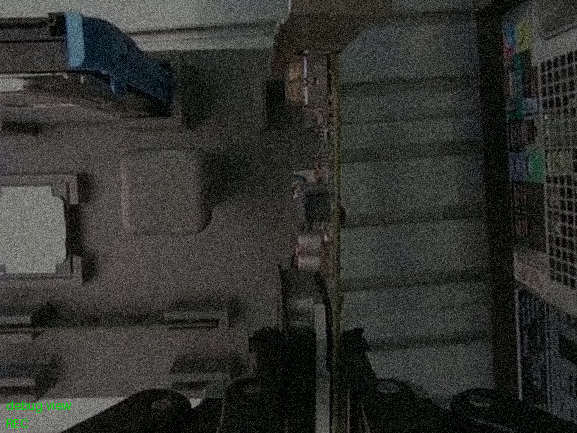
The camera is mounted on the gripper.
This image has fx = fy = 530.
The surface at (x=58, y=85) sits 0.171 m from the camera.
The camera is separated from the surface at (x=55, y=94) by 0.177 m.
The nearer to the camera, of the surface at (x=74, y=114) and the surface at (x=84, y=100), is the surface at (x=84, y=100).
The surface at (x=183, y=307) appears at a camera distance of 0.310 m.
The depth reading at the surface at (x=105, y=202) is 0.315 m.
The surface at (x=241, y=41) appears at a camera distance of 0.314 m.
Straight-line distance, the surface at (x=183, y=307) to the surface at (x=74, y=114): 0.123 m.
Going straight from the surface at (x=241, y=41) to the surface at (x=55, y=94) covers 0.160 m.
